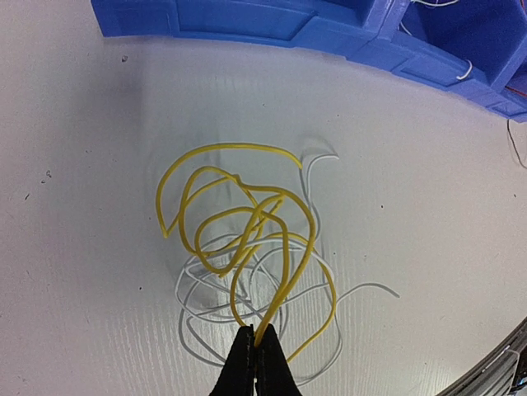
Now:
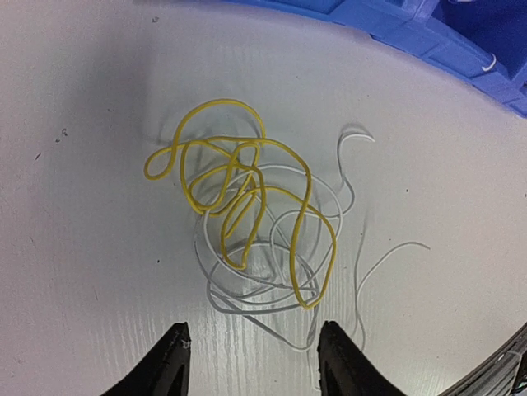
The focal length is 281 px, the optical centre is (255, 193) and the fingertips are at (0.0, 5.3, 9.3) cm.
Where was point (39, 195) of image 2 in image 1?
[31, 233]
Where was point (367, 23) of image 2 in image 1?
[330, 45]
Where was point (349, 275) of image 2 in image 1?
[324, 293]
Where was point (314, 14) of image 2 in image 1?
[276, 42]
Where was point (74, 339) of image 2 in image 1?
[71, 359]
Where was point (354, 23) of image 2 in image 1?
[317, 46]
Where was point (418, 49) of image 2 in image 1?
[388, 65]
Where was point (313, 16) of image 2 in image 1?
[275, 44]
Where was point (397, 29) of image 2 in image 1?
[362, 48]
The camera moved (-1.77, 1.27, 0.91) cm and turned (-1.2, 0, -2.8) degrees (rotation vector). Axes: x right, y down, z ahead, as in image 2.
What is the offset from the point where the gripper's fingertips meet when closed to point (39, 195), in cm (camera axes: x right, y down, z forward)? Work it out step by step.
Same point in image 1: (31, 233)
Lens distortion: too large to triangulate
Estimated depth ≈ 12.0 cm
Right of the camera ≈ -11.5 cm
Down from the camera ≈ 0.1 cm
From the fingertips = (right, down, depth) - fingertips = (-11.5, 0.1, 12.0) - (0.0, 5.3, 9.3) = (-11.5, -5.2, 2.7) cm
Between the fingers? no
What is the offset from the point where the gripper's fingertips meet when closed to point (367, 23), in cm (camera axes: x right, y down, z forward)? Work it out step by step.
Same point in image 1: (330, 45)
Lens distortion: too large to triangulate
Estimated depth ≈ 14.1 cm
Right of the camera ≈ 6.9 cm
Down from the camera ≈ -10.4 cm
From the fingertips = (right, down, depth) - fingertips = (6.9, -10.4, 14.1) - (0.0, 5.3, 9.3) = (6.9, -15.7, 4.8) cm
Between the fingers? no
